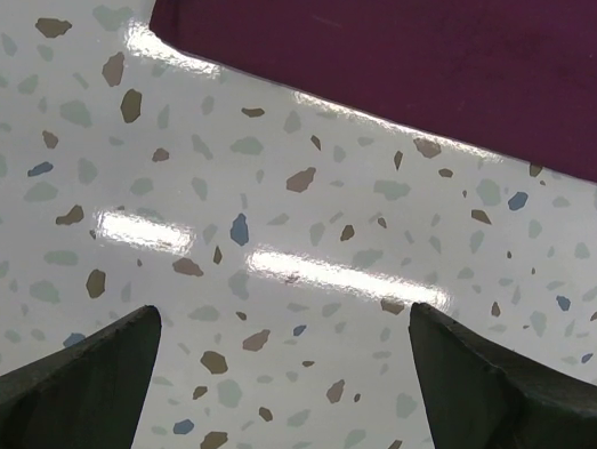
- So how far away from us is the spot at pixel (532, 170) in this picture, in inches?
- About 12.3 inches.
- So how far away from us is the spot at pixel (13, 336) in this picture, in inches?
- About 11.9 inches.
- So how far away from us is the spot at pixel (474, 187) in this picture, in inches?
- About 12.3 inches.
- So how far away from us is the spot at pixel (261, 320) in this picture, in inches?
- About 12.5 inches.
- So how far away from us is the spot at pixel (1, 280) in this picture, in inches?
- About 11.5 inches.
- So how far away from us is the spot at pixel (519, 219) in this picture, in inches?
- About 12.6 inches.
